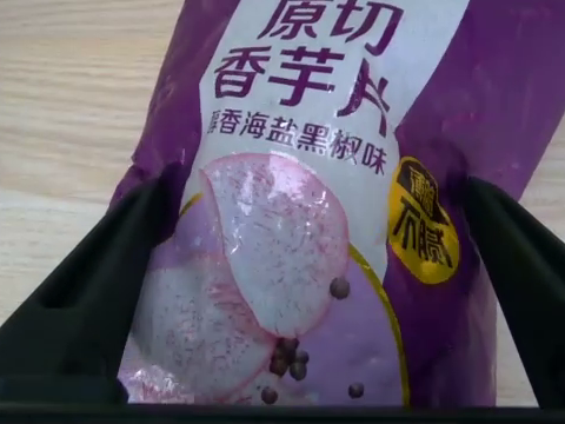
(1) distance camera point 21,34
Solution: Approximately 21.9 cm.
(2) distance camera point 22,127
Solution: Approximately 20.2 cm.
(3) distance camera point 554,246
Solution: Approximately 8.6 cm.
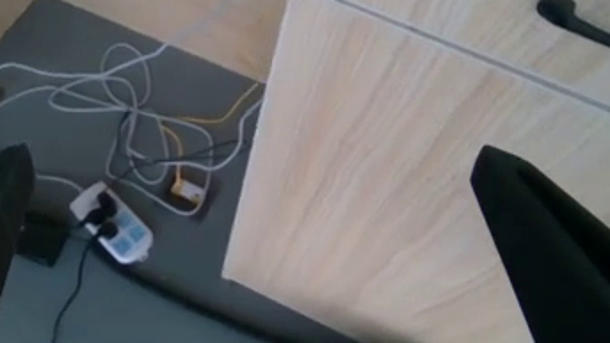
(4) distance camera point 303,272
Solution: Approximately 88.0 cm.
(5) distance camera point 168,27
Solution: Approximately 121.0 cm.
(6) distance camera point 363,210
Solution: Approximately 67.9 cm.
